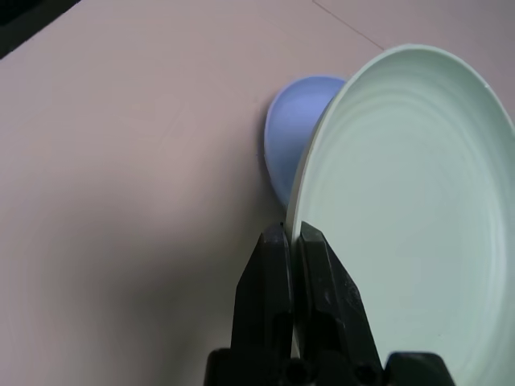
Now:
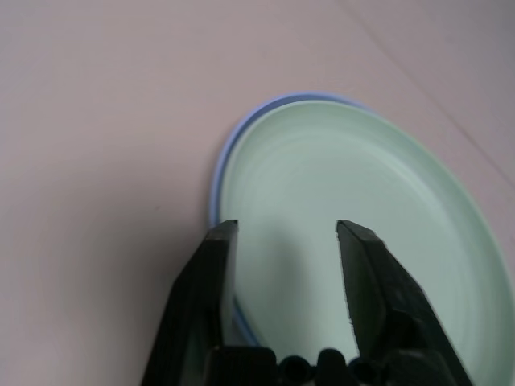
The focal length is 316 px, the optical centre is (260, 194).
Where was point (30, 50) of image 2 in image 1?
[105, 84]
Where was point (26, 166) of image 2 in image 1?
[144, 170]
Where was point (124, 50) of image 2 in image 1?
[163, 66]
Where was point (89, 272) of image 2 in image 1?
[209, 227]
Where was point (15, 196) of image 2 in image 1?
[147, 191]
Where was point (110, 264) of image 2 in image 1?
[219, 220]
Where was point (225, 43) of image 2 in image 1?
[227, 39]
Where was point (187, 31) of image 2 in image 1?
[198, 37]
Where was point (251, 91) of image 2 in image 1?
[259, 75]
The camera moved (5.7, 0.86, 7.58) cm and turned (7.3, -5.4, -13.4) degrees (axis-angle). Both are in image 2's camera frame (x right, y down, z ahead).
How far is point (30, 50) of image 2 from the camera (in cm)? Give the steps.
Same point in image 1: (105, 84)
Lens distortion: too large to triangulate
Depth by eye ≈ 17.7 cm
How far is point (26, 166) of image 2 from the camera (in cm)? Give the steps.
Same point in image 1: (144, 170)
Lens distortion: too large to triangulate
Depth by eye ≈ 15.2 cm
